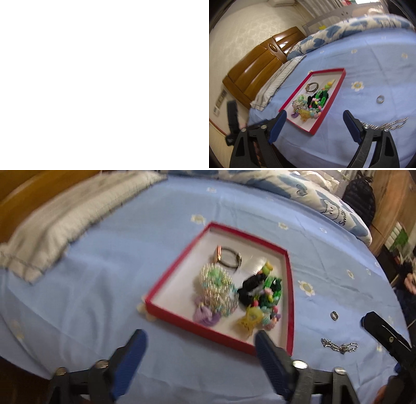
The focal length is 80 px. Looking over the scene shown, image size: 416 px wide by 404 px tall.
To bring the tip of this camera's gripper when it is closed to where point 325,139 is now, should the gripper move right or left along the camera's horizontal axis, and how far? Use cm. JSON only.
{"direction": "right", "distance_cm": 2.8}

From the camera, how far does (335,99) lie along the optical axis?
0.265m

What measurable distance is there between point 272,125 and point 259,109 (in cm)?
64.6

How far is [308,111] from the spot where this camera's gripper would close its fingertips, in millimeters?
145

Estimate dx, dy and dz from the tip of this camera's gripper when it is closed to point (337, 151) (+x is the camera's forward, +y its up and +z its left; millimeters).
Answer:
(8, -113, -53)

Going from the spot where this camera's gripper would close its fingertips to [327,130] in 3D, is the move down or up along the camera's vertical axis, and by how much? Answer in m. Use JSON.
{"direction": "down", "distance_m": 0.080}

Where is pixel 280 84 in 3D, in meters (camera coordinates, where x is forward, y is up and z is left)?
(0.660, 0.038, 0.298)

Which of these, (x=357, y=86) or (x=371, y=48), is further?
(x=371, y=48)

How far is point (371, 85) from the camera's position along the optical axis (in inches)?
8.49

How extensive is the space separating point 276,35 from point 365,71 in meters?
1.471

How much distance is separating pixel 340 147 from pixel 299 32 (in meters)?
2.015

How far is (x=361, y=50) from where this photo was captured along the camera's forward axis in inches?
15.13

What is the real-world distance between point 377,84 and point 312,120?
252mm

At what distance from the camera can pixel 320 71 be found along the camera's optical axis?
433 millimetres

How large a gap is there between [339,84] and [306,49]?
831 mm

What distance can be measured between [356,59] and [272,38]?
4.356 feet

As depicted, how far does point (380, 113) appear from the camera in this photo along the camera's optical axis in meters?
0.142

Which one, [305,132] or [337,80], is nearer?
[305,132]

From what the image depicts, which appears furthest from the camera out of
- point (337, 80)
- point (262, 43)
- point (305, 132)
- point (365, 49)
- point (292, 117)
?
point (262, 43)

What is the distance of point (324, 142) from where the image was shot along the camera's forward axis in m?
0.170

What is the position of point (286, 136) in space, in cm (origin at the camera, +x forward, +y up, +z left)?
(24.0, -17.8, 10.1)

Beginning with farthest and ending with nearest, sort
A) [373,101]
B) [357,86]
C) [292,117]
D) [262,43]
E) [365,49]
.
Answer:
1. [262,43]
2. [365,49]
3. [292,117]
4. [357,86]
5. [373,101]

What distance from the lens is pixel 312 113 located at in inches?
9.85

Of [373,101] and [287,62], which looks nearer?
[373,101]

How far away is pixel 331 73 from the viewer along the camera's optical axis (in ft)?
1.289

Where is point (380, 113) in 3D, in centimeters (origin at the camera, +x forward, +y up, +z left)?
(14.4, -6.5, -16.8)

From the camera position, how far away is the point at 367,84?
0.755 feet
